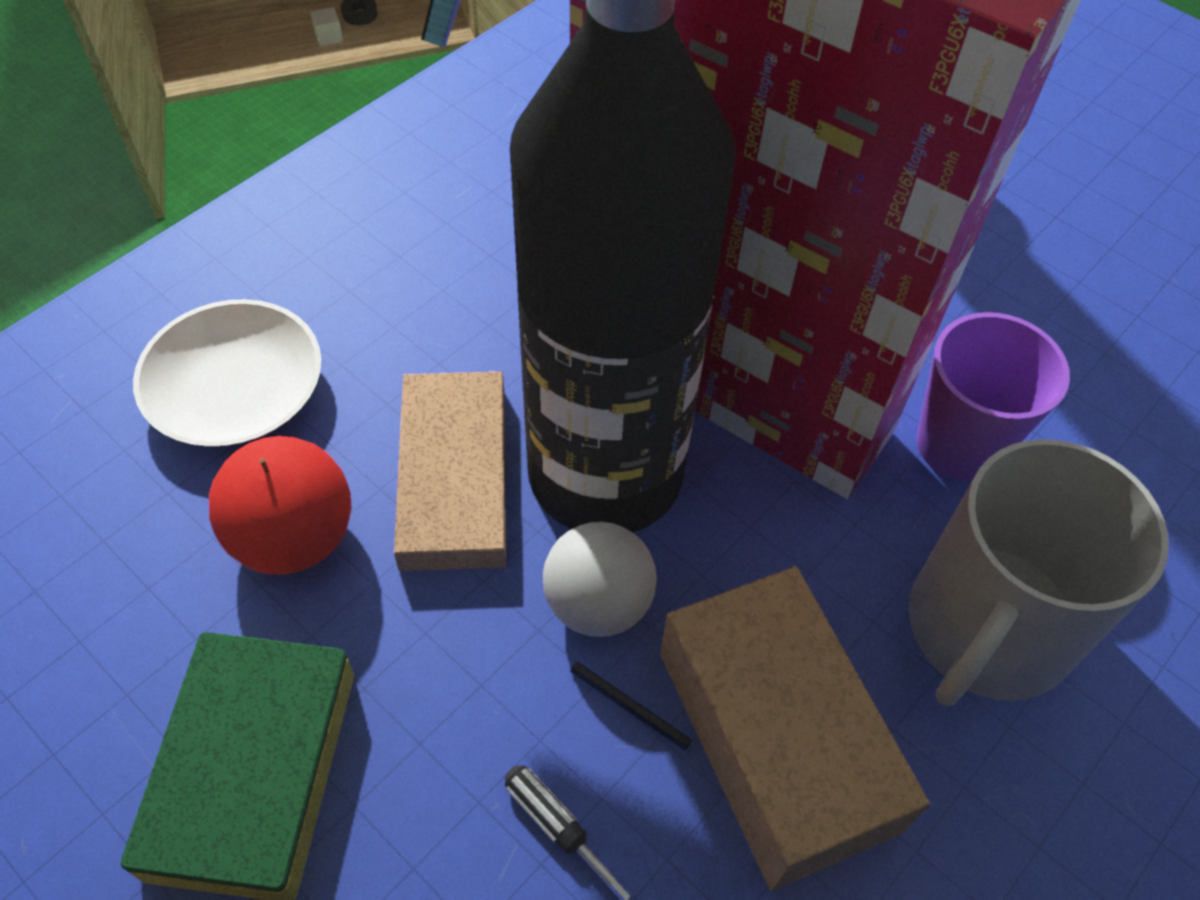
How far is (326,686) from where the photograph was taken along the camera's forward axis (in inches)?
20.64

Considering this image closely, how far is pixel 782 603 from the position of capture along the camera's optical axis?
0.530 m

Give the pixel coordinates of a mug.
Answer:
(1053,547)

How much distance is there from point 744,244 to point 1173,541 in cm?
29.9

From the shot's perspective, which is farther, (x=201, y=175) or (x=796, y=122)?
(x=201, y=175)

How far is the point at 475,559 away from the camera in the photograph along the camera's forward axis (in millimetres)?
583

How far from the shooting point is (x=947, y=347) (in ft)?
1.975

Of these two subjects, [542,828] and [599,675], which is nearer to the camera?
[542,828]

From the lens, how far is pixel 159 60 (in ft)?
6.854

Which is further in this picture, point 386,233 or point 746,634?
point 386,233

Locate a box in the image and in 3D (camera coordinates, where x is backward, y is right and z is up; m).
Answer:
(451, 472), at (-0.600, -0.080, -0.012)

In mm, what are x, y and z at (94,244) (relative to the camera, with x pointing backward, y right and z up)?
(-1857, -839, 341)

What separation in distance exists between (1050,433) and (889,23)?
0.328 metres

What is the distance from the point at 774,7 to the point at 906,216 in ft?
0.324

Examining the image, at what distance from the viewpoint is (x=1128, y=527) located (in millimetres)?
521

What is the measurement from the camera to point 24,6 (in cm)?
219.8

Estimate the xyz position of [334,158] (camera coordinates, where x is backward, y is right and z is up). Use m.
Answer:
(-0.761, -0.181, 0.198)

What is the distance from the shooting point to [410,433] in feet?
2.013

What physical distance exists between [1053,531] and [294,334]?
17.08 inches
